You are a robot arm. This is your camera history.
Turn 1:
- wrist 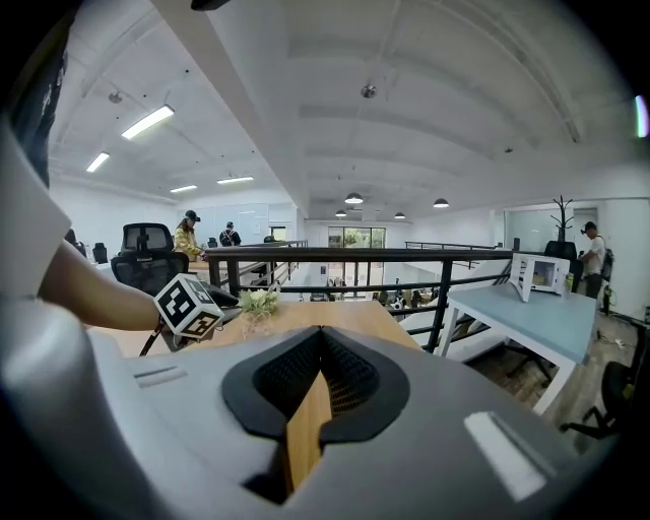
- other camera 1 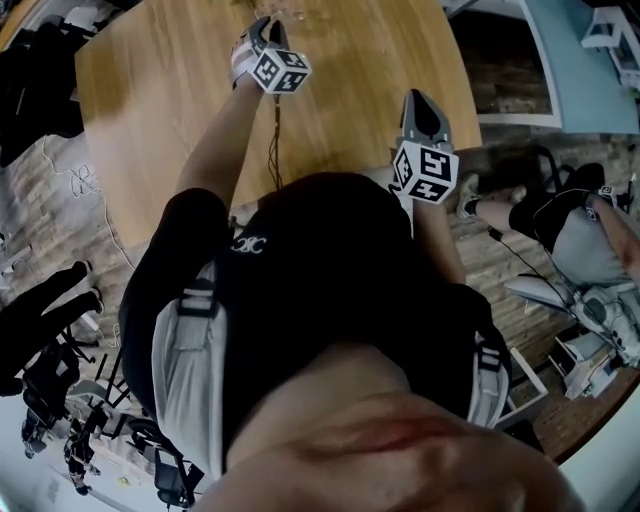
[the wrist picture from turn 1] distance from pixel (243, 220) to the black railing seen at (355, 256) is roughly 5.4 m
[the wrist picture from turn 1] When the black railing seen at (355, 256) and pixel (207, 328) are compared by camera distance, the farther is the black railing seen at (355, 256).
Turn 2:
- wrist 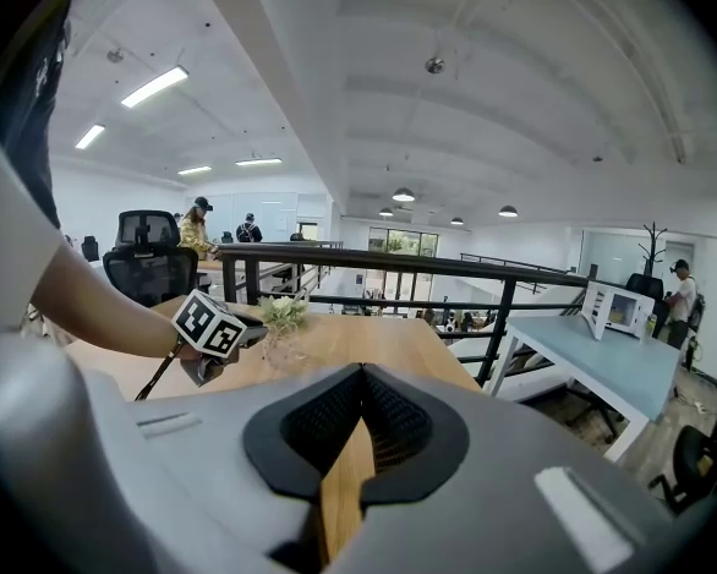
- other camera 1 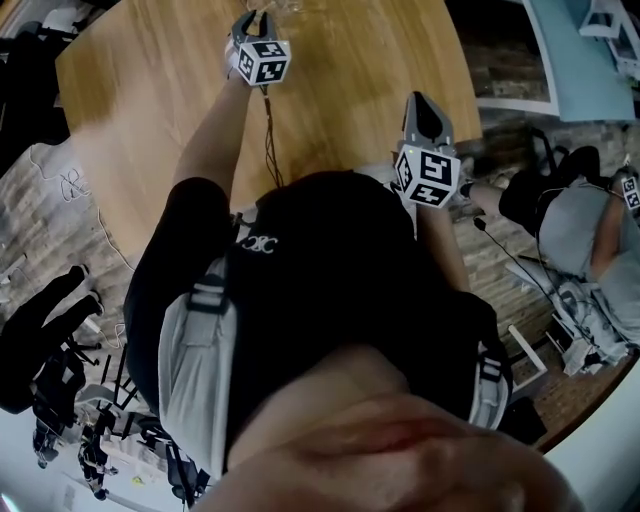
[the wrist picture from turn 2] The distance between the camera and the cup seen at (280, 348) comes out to 0.5 m.
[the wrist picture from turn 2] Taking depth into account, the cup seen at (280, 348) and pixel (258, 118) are 4.9 m apart.
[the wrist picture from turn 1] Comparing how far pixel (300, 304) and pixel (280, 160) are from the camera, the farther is pixel (280, 160).
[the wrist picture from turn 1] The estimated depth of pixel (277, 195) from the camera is 5.2 m.
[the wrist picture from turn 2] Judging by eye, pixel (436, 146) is 3.6 m from the camera.
